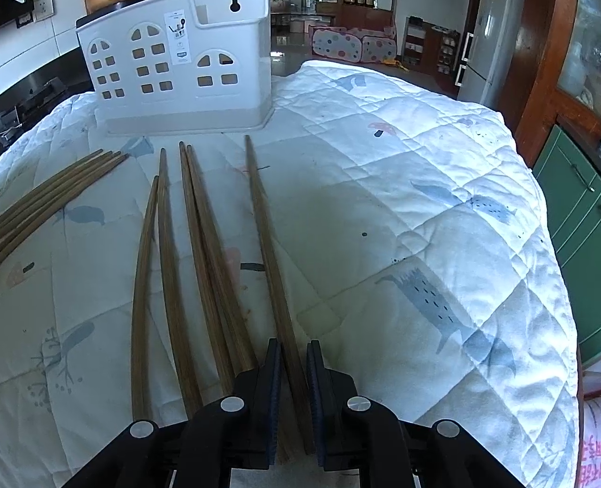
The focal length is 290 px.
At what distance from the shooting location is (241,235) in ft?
0.556

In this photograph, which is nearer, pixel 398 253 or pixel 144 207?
pixel 398 253

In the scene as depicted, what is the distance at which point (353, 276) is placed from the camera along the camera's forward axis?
0.501ft

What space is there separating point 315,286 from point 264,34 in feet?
0.716

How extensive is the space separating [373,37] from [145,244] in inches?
160.80

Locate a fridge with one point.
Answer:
[488,29]

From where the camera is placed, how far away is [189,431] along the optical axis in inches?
2.19

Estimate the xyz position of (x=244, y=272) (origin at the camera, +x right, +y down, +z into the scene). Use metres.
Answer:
(-0.029, 0.015, 0.152)

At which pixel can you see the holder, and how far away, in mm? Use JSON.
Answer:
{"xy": [177, 76], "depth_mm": 214}

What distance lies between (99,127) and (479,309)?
44.0 cm

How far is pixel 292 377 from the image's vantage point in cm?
11.1

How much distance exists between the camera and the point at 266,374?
0.298 ft

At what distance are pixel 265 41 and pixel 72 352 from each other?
0.893ft

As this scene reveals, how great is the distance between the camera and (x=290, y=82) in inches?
13.12

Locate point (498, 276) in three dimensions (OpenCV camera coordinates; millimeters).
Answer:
(126, 17, 155)

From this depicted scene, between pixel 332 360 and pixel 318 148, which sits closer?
pixel 332 360

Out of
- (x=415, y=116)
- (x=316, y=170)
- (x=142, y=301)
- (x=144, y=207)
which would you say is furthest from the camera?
(x=415, y=116)

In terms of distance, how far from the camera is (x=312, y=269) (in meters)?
0.155

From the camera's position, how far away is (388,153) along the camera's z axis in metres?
0.237
